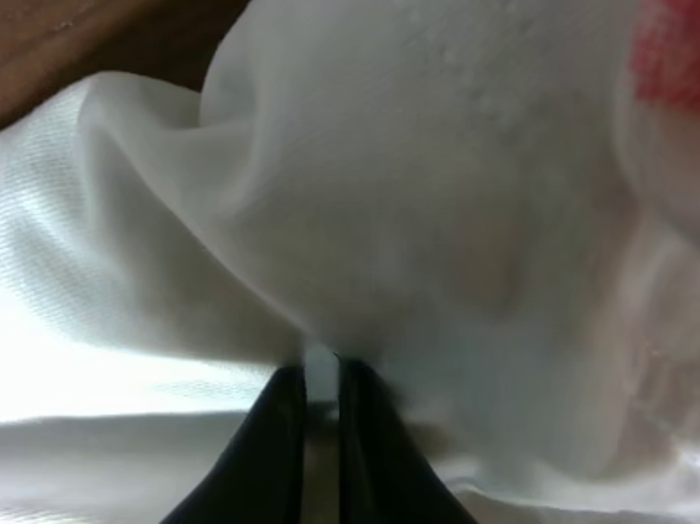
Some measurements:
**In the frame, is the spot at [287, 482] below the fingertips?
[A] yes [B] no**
A

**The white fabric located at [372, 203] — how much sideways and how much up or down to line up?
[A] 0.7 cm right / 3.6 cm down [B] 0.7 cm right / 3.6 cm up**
B

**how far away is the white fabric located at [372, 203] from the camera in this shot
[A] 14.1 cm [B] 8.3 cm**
B

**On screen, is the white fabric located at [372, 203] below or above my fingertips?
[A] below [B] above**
B

